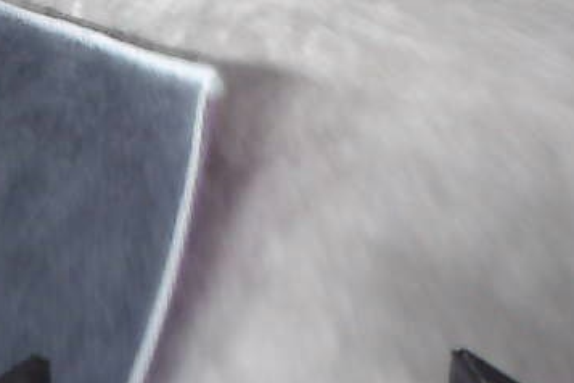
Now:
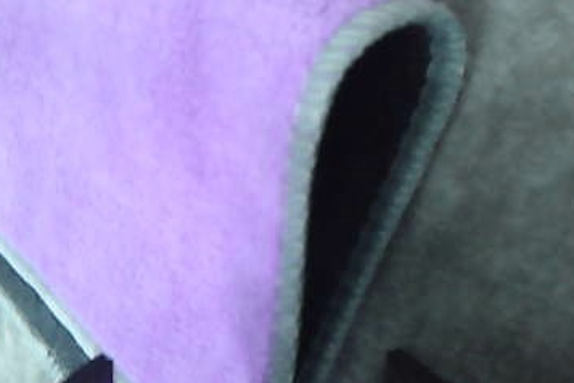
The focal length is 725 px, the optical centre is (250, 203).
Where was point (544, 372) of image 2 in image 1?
out of view
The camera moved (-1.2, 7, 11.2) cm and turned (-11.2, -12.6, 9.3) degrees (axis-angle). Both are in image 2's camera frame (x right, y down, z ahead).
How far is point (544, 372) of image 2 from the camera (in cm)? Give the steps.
Match in image 1: out of view, so can't triangulate
Estimated depth ≈ 10.5 cm
